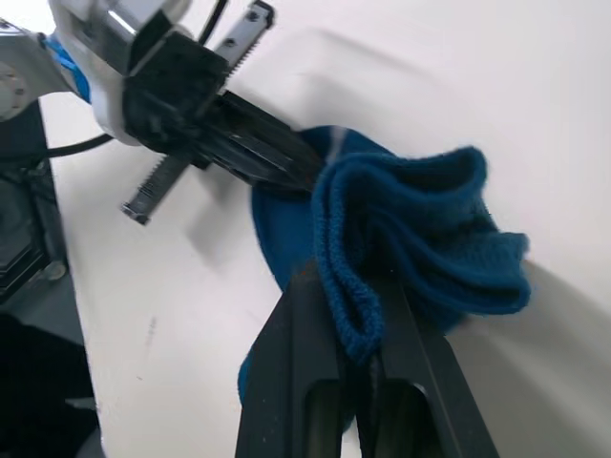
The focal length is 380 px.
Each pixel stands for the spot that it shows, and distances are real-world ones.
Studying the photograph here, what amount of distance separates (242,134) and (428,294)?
12.4cm

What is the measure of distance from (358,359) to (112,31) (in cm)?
14.8

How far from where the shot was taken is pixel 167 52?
6.32 inches

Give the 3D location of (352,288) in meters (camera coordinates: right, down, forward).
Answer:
(0.008, 0.011, 0.066)

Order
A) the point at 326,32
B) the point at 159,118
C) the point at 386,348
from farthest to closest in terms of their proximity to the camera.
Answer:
the point at 326,32, the point at 159,118, the point at 386,348

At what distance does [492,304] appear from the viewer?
0.081 metres

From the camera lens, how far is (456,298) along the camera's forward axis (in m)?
0.081

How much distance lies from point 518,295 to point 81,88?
0.748ft

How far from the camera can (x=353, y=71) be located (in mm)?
243

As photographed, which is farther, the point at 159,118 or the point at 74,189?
the point at 74,189

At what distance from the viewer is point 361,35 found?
0.835 feet

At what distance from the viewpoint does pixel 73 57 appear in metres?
0.164

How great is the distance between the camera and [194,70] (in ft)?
0.533

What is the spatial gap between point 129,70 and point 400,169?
12.9 centimetres

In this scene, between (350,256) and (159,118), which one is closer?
(350,256)

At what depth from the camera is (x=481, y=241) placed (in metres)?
0.092

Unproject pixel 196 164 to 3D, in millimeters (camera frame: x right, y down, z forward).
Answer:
(-61, -35, 209)

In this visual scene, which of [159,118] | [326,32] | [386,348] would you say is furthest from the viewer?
[326,32]

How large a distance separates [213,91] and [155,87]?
0.024 m

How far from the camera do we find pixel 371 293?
0.214ft

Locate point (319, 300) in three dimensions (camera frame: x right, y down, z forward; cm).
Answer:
(0.2, 1.3, 6.8)

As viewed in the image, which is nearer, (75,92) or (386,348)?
(386,348)

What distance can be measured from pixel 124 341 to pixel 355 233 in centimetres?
20.3
